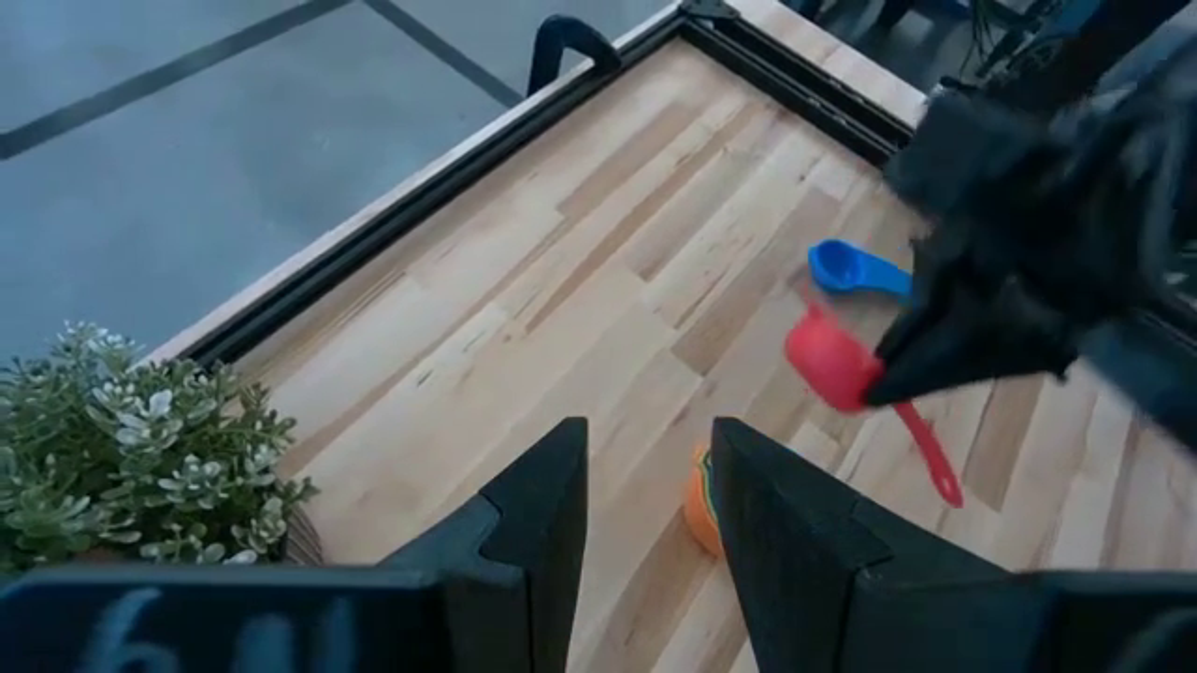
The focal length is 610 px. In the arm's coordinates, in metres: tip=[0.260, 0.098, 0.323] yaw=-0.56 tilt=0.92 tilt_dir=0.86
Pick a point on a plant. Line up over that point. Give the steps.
Plant: pixel (143, 445)
Where the gripper would land: (520, 641)
Error right in the picture ≈ -0.151 m
Error up in the picture ≈ 0.040 m
Picture right, in the arm's axes = (cos(yaw), sin(yaw)) = (cos(-0.56), sin(-0.56)) = (0.847, -0.531)
Picture up, in the arm's axes = (-sin(yaw), cos(yaw)) = (0.531, 0.847)
Move = error right * picture right + error up * picture up = -0.151 * (0.847, -0.531) + 0.040 * (0.531, 0.847) = (-0.107, 0.114) m
Target = tip + move = (0.260, 0.098) + (-0.107, 0.114) = (0.153, 0.212) m
Length of the move = sqrt((-0.107)^2 + 0.114^2) = 0.156 m
Lined up to begin with (within 0.02 m)? 0.156 >= 0.02, so no
